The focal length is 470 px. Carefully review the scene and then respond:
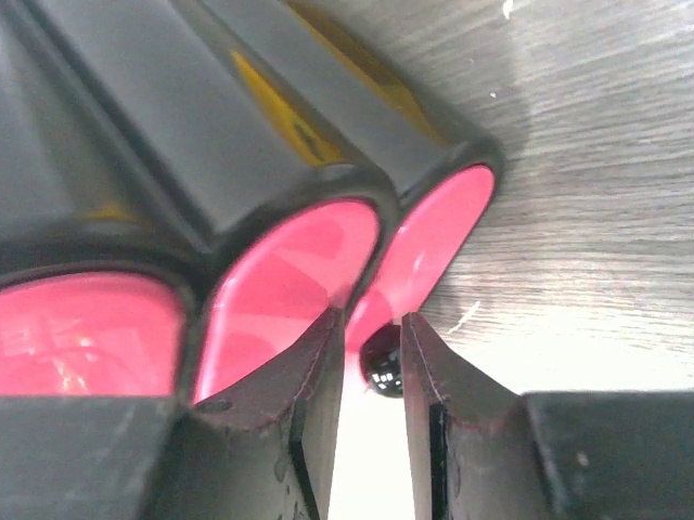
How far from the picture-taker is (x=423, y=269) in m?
0.170

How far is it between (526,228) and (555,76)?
53mm

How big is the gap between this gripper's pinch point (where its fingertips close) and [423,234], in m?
0.033

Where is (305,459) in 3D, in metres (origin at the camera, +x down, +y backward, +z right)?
(0.033, -0.076, -0.007)

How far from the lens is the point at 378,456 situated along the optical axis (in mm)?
282

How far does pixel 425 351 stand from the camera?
0.339 feet

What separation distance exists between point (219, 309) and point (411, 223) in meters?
0.063

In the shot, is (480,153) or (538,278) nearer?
(480,153)

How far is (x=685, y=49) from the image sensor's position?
0.121 meters

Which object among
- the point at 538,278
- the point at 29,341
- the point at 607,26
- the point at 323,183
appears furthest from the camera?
the point at 538,278

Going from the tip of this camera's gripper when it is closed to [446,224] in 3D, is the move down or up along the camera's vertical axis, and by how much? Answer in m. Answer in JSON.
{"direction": "up", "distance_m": 0.032}

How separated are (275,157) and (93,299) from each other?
50 millimetres

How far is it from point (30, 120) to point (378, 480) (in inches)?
10.43

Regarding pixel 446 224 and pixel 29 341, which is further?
pixel 446 224

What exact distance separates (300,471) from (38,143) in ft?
0.270

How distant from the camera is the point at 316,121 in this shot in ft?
0.420

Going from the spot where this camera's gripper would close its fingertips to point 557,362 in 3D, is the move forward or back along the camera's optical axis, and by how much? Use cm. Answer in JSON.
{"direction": "forward", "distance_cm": 2.6}

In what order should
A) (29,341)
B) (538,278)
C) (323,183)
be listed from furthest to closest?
(538,278), (323,183), (29,341)

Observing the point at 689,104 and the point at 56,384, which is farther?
the point at 689,104

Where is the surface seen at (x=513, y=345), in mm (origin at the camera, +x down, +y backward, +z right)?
(35, -188, 69)

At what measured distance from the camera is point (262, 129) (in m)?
0.119

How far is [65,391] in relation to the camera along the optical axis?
93mm

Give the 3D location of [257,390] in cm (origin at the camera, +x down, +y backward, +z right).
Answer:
(2.3, -8.4, -1.6)

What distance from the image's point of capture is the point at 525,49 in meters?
0.153

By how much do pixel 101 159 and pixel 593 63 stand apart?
0.453 ft

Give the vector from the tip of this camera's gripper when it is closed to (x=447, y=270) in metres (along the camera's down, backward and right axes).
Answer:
(-0.015, -0.053, 0.037)

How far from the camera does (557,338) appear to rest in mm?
173
